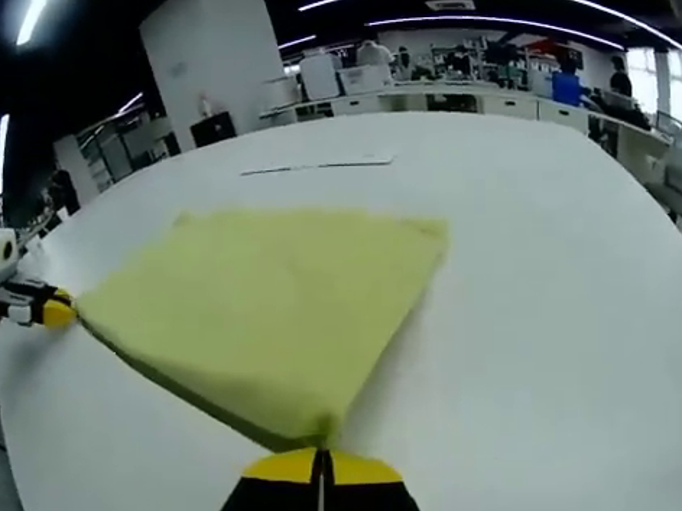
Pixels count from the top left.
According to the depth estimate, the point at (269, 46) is 2.788 m from the camera.
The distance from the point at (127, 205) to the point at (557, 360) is 0.941 m.
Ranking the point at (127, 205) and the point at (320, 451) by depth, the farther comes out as the point at (127, 205).
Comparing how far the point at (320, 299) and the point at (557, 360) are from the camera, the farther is the point at (320, 299).
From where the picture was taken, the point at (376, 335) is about 0.162 m away.
